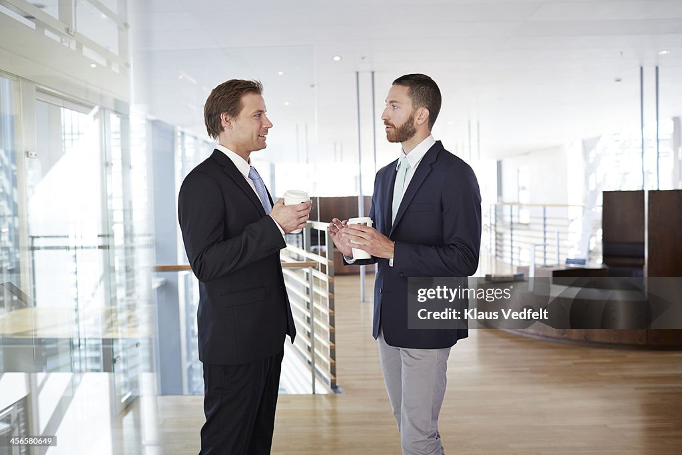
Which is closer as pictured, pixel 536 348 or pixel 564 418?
pixel 564 418

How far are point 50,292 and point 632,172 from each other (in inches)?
516

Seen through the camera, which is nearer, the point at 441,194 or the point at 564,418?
the point at 441,194

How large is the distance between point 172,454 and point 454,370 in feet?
7.18

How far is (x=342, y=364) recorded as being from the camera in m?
4.32

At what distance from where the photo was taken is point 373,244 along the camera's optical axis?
1.68 m

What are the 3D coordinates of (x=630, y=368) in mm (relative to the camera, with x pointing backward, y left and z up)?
(-4043, -2171, -1059)

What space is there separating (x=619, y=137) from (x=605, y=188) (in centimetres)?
129

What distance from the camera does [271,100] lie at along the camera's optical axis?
126 inches

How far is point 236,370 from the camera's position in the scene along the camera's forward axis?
167 centimetres

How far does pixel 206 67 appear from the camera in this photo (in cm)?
317

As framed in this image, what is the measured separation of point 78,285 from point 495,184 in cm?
2100

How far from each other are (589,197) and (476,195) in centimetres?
858

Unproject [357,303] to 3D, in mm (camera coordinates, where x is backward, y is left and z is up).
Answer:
(-7004, -221, -987)

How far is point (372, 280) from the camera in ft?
30.1

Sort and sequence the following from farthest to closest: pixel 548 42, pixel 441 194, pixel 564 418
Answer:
1. pixel 548 42
2. pixel 564 418
3. pixel 441 194

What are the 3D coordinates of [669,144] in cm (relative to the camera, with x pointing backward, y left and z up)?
(-1061, -647, 163)

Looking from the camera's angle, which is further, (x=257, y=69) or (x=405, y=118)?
(x=257, y=69)

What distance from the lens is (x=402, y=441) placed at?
70.2 inches

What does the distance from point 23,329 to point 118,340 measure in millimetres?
544

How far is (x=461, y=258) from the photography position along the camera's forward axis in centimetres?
165

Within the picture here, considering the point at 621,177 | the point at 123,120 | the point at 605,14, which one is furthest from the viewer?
the point at 621,177

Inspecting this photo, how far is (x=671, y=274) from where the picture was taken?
446 centimetres
